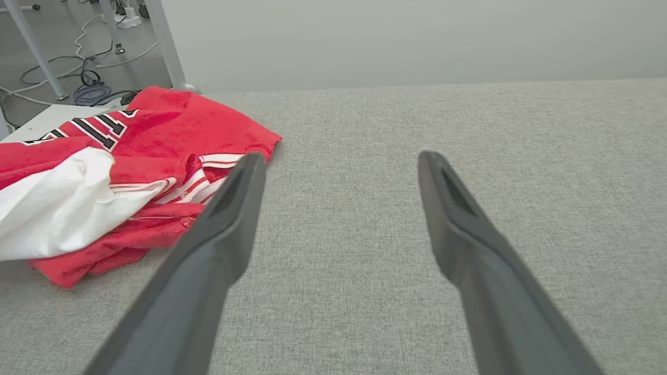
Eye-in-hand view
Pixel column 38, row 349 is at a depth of 10 in.
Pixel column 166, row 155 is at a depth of 13 in.
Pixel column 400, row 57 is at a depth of 26 in.
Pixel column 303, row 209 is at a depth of 12 in.
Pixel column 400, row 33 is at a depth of 25 in.
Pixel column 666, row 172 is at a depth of 12 in.
